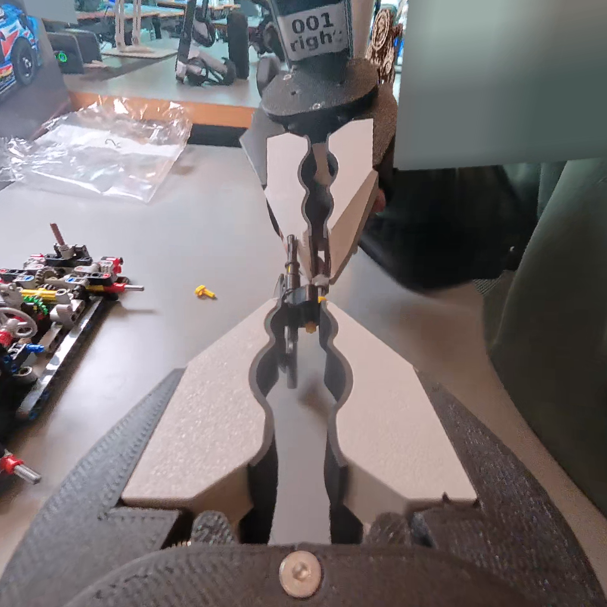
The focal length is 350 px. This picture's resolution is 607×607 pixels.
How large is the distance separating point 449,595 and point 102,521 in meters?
0.057

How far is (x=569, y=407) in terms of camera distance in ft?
0.719

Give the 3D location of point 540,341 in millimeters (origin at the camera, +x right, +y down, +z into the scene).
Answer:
(173, 30, 251)

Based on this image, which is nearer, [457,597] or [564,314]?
[457,597]

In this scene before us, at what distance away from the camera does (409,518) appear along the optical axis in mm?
59

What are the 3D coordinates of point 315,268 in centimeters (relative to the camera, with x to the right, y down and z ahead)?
(0.6, -1.6, 17.4)

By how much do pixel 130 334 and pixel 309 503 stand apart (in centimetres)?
19.0

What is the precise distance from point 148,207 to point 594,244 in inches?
17.81

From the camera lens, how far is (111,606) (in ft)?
0.140

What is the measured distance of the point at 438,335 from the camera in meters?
0.302

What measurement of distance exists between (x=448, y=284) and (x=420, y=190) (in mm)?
99

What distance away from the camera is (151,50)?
3.636ft

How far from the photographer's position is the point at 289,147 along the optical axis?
211 millimetres

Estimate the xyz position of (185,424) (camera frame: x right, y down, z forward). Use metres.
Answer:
(-0.027, 0.028, 0.076)

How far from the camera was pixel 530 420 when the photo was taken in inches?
9.29

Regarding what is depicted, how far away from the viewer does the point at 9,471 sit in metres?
0.170

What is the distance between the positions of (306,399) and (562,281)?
0.655 ft

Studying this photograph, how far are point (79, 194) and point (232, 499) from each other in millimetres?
521

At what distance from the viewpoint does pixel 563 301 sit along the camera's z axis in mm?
243
